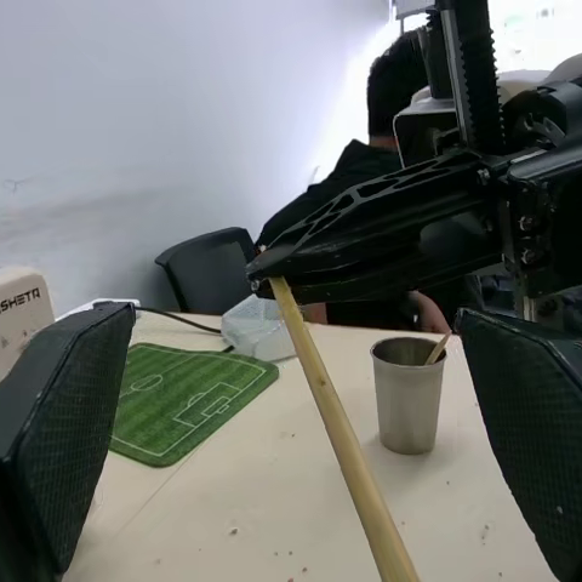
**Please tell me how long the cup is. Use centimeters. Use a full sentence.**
End to end, the cup spans about 9.8 centimeters.

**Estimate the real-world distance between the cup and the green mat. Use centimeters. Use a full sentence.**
The vector from the cup to the green mat has a length of 23.2 centimeters.

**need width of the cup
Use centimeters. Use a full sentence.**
The width of the cup is 5.1 centimeters.

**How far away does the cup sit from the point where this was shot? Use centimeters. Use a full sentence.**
From the viewpoint of this photo, the cup is 37.7 centimeters away.

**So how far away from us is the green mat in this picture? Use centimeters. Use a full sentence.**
The range from the camera to the green mat is 50.7 centimeters.

